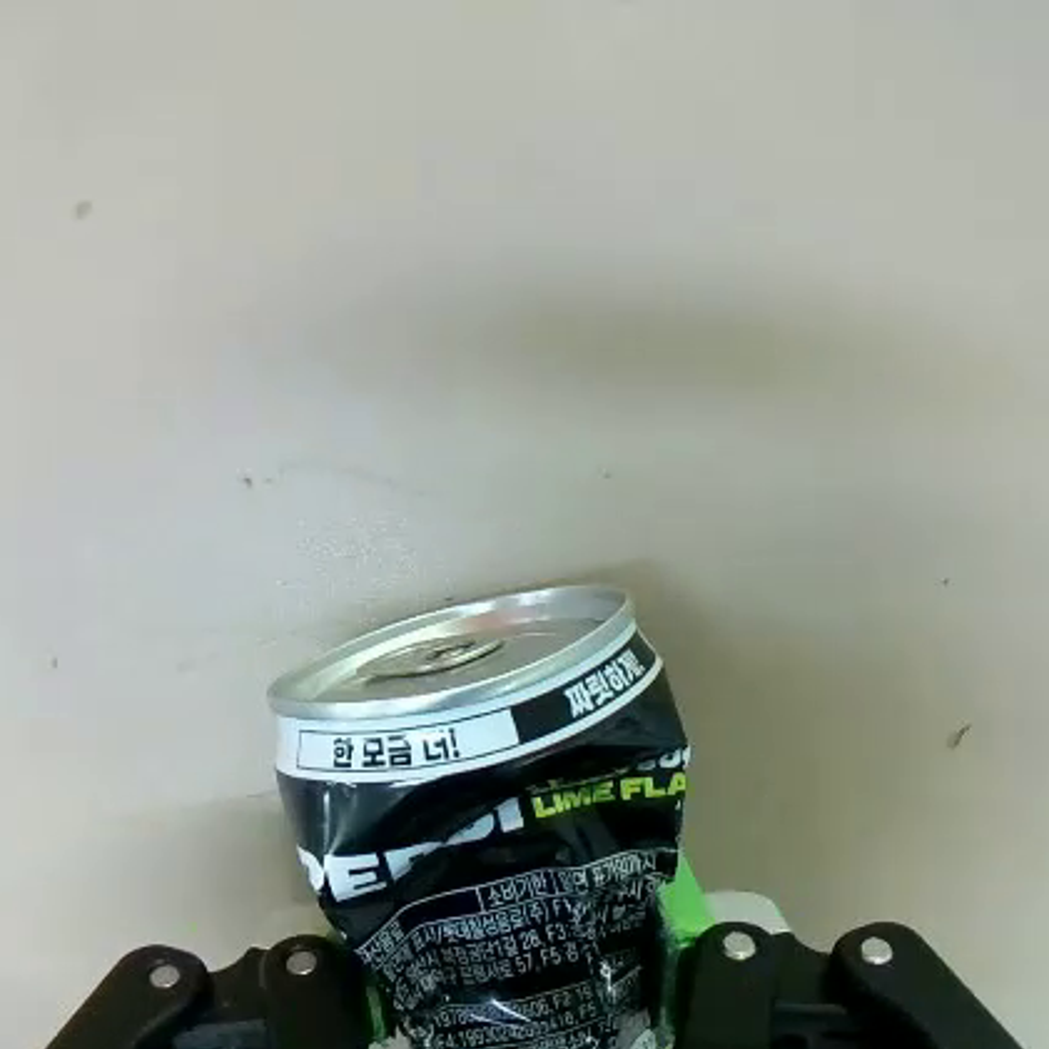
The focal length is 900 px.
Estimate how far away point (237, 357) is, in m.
0.150
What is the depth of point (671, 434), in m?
0.151
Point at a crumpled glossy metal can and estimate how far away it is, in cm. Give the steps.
Position in the image: (492, 860)
Opposite edges: (332, 929), (681, 836)
Size in the image = √((681 - 332)² + (929 - 836)²) = 361 px
True size ≈ 4.7 cm
Distance = focal length · true size / size in the image = 900 · 4.7 / 361 = 11.7 cm
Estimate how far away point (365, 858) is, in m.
0.109
